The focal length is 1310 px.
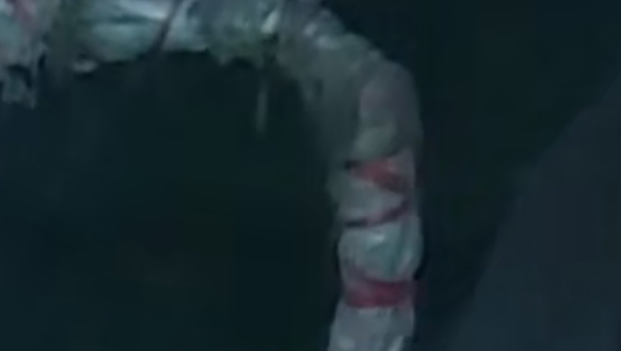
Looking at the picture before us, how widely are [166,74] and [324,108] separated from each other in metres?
0.084

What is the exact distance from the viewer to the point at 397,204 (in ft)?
2.228

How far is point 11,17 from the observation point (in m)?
0.674

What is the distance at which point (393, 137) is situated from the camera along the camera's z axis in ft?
2.188

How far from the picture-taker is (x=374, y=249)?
0.687 metres

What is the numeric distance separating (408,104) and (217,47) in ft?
0.328

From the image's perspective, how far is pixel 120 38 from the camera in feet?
2.185

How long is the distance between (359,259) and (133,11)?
17.3cm

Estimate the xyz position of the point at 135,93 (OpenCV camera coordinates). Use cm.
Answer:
(-9.3, -4.4, 69.4)

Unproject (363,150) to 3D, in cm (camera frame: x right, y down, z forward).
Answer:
(2.6, -1.2, 66.7)

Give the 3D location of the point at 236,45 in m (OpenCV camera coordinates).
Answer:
(-0.038, -0.065, 0.663)

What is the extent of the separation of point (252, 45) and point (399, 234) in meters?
0.123

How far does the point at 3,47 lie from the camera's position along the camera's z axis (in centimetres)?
67.6

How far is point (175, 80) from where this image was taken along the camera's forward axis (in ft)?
2.236

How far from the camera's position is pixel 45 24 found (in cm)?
67.3

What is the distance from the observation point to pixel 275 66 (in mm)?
657
